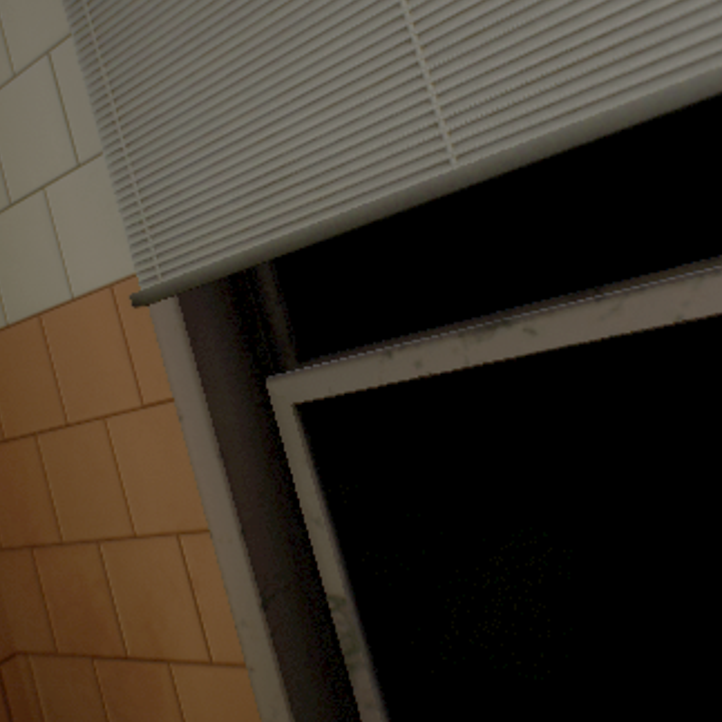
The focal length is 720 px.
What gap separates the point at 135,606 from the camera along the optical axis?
5.03ft

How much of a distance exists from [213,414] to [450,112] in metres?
0.69

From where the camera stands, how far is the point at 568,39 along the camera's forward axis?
0.81 m

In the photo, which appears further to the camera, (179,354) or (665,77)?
(179,354)

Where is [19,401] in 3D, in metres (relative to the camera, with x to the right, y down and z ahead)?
(-0.79, 0.09, 1.61)

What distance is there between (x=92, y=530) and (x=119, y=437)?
25cm

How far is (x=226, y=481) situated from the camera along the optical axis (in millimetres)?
1304

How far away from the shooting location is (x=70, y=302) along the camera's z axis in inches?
57.4

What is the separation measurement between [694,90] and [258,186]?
0.60 meters

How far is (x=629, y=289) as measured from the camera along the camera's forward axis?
40.2 inches

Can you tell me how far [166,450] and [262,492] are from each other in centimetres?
21

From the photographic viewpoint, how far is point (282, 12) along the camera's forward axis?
0.98 meters

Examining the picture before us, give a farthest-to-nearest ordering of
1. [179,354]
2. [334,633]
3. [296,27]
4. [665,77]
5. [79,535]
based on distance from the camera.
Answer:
[79,535]
[334,633]
[179,354]
[296,27]
[665,77]

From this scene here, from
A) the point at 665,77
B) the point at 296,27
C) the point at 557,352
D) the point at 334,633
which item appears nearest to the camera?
the point at 665,77

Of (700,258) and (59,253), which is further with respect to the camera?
(59,253)

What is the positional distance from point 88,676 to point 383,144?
1.38 meters

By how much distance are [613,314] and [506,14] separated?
0.44 metres

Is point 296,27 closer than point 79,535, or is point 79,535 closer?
point 296,27

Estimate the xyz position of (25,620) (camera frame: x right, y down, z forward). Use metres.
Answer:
(-0.81, 0.61, 1.76)

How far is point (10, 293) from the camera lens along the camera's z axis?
1557 mm

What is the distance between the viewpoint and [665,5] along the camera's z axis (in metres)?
0.75

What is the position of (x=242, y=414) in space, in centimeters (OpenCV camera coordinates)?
(-23, 9, 135)

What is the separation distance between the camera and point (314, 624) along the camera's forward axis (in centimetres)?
141
